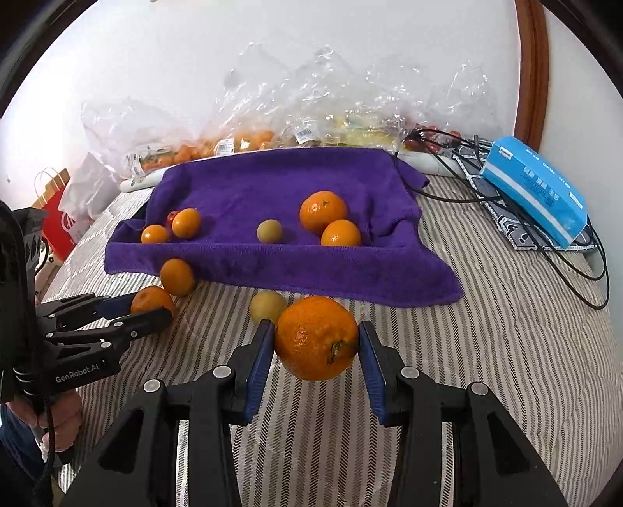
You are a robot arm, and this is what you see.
> From the camera's viewpoint, is pixel [131, 159] closer in than pixel [396, 440]?
(A) Yes
(B) No
B
> Can you tell me which is farther away, pixel [393, 440] or pixel [320, 274]?
(A) pixel [320, 274]
(B) pixel [393, 440]
A
> Work out which of pixel [333, 326] and pixel [372, 108] is closer to the camera.
(A) pixel [372, 108]
(B) pixel [333, 326]
B
> Please tell me the depth of pixel [284, 177] as seen from the camera.
(A) 24.9 inches
(B) 17.7 inches
(C) 12.5 inches
C
> How far are pixel [333, 326] and pixel [393, 440] from each other?
(A) 6.2 inches
(B) 3.4 inches
B
> How far apart, point to point, are pixel [284, 177] and pixel [372, 108]?
(A) 12.4 inches
(B) 7.0 inches
B
